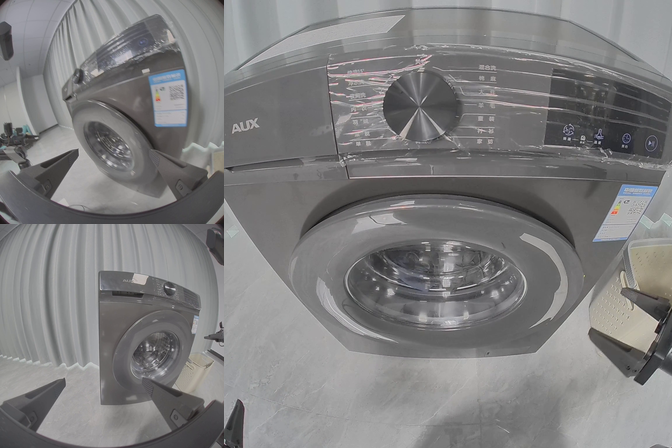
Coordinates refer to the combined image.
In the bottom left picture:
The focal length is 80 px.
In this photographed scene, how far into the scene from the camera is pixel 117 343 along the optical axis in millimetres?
349

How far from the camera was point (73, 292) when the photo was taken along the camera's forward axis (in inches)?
27.10

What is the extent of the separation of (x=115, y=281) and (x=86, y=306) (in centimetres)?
58.8

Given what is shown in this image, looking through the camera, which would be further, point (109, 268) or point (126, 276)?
point (109, 268)

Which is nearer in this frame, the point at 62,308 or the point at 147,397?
the point at 147,397

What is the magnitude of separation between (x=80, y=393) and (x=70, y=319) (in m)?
0.762

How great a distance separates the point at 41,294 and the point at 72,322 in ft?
1.556

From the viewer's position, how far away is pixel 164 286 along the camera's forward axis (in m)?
0.282

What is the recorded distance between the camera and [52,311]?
0.730m

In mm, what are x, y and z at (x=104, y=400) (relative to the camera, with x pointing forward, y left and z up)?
(485, 41, -470)

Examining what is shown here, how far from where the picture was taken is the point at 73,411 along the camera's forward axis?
426mm

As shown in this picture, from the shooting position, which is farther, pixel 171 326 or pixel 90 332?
pixel 90 332

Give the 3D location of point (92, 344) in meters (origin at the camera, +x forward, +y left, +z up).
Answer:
(0.898, 0.218, -0.099)

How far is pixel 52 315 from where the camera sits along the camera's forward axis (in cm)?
74.2

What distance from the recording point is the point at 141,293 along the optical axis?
284mm

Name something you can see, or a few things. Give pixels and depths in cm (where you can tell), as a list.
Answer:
- machine [145, 343]
- white pleated curtain [30, 297]: 59.6 cm

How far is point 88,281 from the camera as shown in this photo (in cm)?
70.0

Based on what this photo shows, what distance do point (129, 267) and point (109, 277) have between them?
27.29 inches
